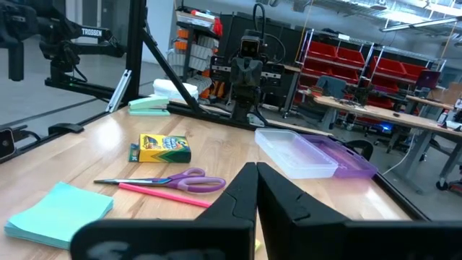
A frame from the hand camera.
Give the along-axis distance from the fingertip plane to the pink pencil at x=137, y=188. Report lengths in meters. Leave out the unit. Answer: 0.211
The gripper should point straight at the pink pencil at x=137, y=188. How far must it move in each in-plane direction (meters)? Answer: 0.158 left, 0.155 down
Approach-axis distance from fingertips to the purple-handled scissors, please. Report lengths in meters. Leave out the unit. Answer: 0.246
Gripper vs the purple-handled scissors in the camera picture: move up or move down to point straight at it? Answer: down
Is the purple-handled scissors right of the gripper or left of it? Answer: left
